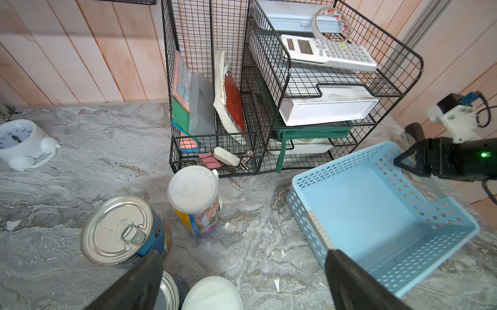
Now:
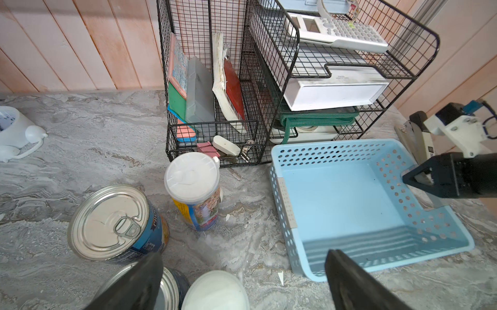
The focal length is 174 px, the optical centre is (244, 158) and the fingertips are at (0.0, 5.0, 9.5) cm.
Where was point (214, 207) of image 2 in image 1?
[214, 216]
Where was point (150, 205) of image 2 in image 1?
[154, 214]
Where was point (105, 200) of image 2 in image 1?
[114, 209]
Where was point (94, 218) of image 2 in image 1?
[103, 226]
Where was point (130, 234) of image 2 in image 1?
[135, 241]
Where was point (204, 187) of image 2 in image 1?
[204, 198]
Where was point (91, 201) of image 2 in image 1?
[101, 210]
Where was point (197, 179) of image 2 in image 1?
[198, 191]
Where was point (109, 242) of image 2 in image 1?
[117, 248]
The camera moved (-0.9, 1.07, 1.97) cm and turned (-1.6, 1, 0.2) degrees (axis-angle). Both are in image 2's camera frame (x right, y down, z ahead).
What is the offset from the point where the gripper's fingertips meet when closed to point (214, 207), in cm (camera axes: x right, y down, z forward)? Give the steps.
Same point in image 1: (214, 216)
Lens distortion: small
Corrected for the turn = (214, 216) rotated by (1.6, -1, -0.2) degrees = (211, 211)
Shift in y = 211 − 207 = 4 px, too small to triangulate
Estimated depth ≈ 25.5 cm
Right of the camera ≈ -4.3 cm
Down from the camera ≈ 6.7 cm
Offset = (right, down, depth) − fingertips = (-4.3, 6.7, 25.5) − (0.0, 5.0, 9.5) = (-4.3, 1.7, 16.0) cm
Between the fingers? no
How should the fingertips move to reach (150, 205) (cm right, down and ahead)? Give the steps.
Same point in image 1: (154, 214)
Lens distortion: small
Corrected for the turn = (154, 214) rotated by (1.6, -1, -0.2) degrees = (151, 209)
Shift in y = 209 − 205 = 4 px, too small to triangulate
Estimated depth ≈ 23.2 cm
Right of the camera ≈ -12.4 cm
Down from the camera ≈ 5.9 cm
Offset = (right, down, depth) − fingertips = (-12.4, 5.9, 23.2) − (0.0, 5.0, 9.5) = (-12.4, 0.9, 13.7) cm
Between the fingers? no
